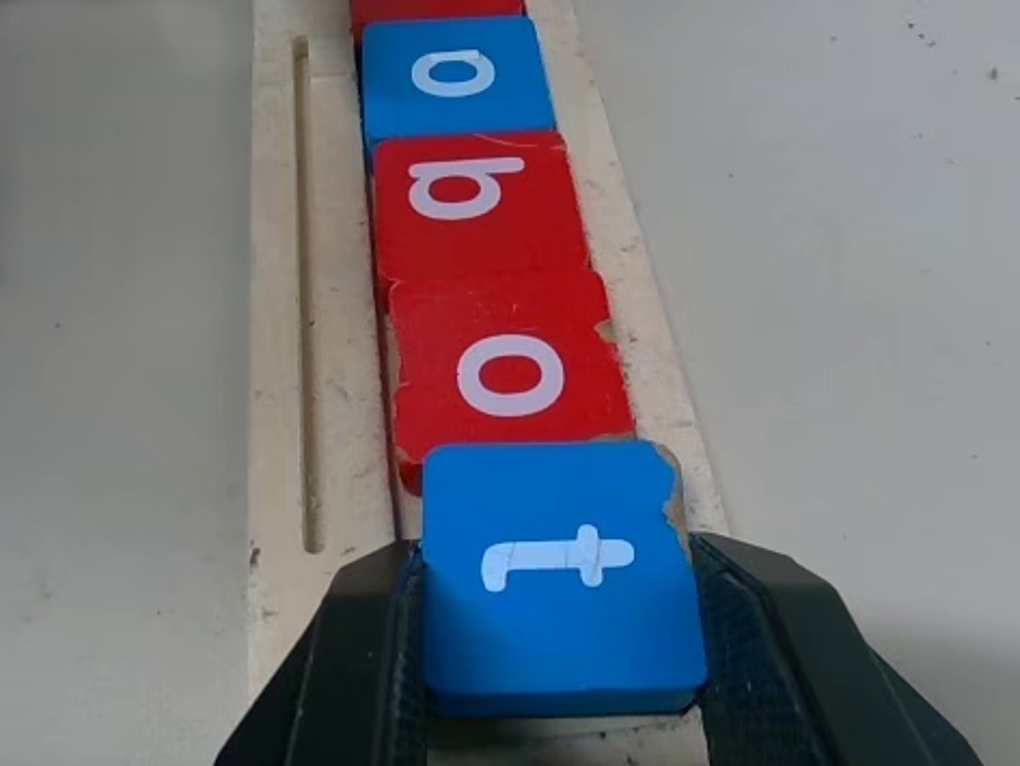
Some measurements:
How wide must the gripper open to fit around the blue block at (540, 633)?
About 0.028 metres, judging by the image.
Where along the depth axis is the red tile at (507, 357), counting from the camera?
Somewhere near 0.109 metres.
